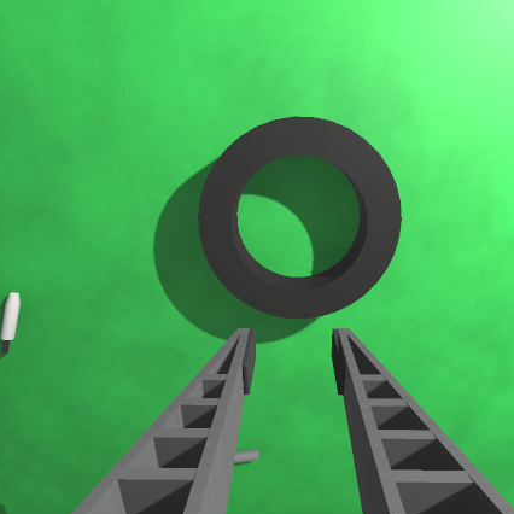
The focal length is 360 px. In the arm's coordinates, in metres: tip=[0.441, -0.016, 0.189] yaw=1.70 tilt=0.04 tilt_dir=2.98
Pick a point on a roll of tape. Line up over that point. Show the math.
Roll of tape: at (342, 274)
Where the gripper would land: (290, 242)
Offset right in the picture: about 0.030 m
Offset up in the picture: about -0.013 m
Picture right, in the arm's axes = (cos(yaw), sin(yaw)) = (cos(1.70), sin(1.70)) = (-0.129, 0.992)
Picture up, in the arm's axes = (-sin(yaw), cos(yaw)) = (-0.992, -0.129)
Move = offset right * picture right + offset up * picture up = 0.030 * (-0.129, 0.992) + (-0.013) * (-0.992, -0.129) = (0.009, 0.031) m
New position = tip + move = (0.441, -0.016) + (0.009, 0.031) = (0.450, 0.015) m
Distance to move = sqrt(0.009^2 + 0.031^2) = 0.032 m
Lined up already (within 0.02 m)? 0.032 >= 0.02, so no
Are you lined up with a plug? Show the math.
Plug: at (10, 320)
Where the gripper would land: (290, 242)
Offset right in the picture: about -0.188 m
Offset up in the picture: about -0.050 m
Picture right, in the arm's axes = (cos(yaw), sin(yaw)) = (cos(1.70), sin(1.70)) = (-0.129, 0.992)
Picture up, in the arm's axes = (-sin(yaw), cos(yaw)) = (-0.992, -0.129)
Move = offset right * picture right + offset up * picture up = -0.188 * (-0.129, 0.992) + (-0.050) * (-0.992, -0.129) = (0.074, -0.180) m
New position = tip + move = (0.441, -0.016) + (0.074, -0.180) = (0.515, -0.196) m
Distance to move = sqrt(0.074^2 + (-0.180)^2) = 0.195 m
Lined up (within 0.02 m)? 0.195 >= 0.02, so no
